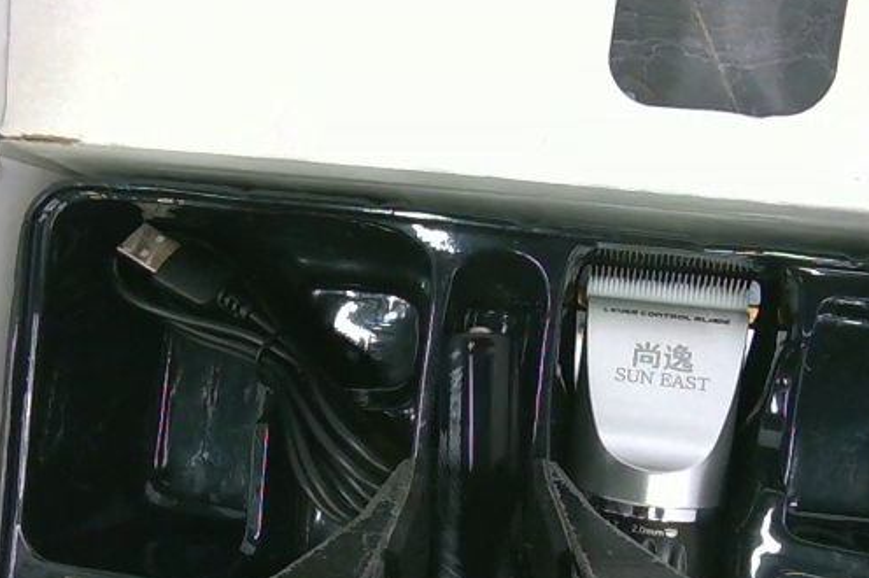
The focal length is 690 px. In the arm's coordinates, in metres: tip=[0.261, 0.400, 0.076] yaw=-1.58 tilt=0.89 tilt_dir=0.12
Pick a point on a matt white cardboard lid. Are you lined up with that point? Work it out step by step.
Matt white cardboard lid: pixel (372, 69)
Spot straight below the gripper: (483, 476)
Gap right in the picture ≈ -0.022 m
Gap up in the picture ≈ 0.089 m
Picture right, in the arm's axes = (cos(yaw), sin(yaw)) = (cos(-1.58), sin(-1.58)) = (-0.009, -1.000)
Picture up, in the arm's axes = (-sin(yaw), cos(yaw)) = (1.000, -0.009)
Move = gap right × picture right + gap up × picture up = -0.022 × (-0.009, -1.000) + 0.089 × (1.000, -0.009) = (0.089, 0.021) m
Goal = tip + move = (0.261, 0.400) + (0.089, 0.021) = (0.350, 0.421) m
Distance to move = √(0.089² + 0.021²) = 0.091 m
Lined up (within 0.02 m)? 0.091 ≥ 0.02, so no
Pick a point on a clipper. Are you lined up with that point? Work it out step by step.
Clipper: pixel (663, 340)
Spot straight below the gripper: (483, 476)
Gap right in the picture ≈ 0.041 m
Gap up in the picture ≈ 0.030 m
Picture right, in the arm's axes = (cos(yaw), sin(yaw)) = (cos(-1.58), sin(-1.58)) = (-0.009, -1.000)
Picture up, in the arm's axes = (-sin(yaw), cos(yaw)) = (1.000, -0.009)
Move = gap right × picture right + gap up × picture up = 0.041 × (-0.009, -1.000) + 0.030 × (1.000, -0.009) = (0.030, -0.041) m
Goal = tip + move = (0.261, 0.400) + (0.030, -0.041) = (0.291, 0.359) m
Distance to move = √(0.030² + (-0.041)²) = 0.051 m
Lined up (within 0.02 m)? 0.051 ≥ 0.02, so no
